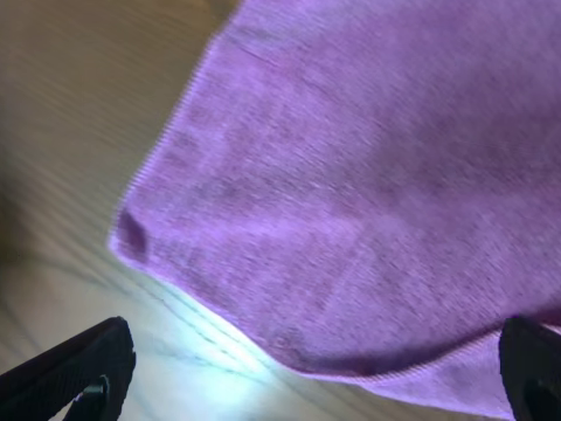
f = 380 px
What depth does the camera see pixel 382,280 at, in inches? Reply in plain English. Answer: Looks like 8.0 in.
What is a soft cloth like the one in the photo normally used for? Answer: Wiping, cleaning or drying things.
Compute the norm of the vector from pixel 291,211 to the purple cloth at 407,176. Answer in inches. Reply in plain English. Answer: It's about 2.6 in.
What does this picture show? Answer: A purple cloth lies on a brownish, shiny surface, with the black tips of a gripper at the bottom corners.
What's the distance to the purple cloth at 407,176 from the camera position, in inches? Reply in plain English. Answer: Somewhere near 7.7 in.
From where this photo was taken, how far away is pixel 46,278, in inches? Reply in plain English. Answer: Its depth is about 10.6 in.
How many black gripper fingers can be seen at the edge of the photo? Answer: There are two black gripper fingers.
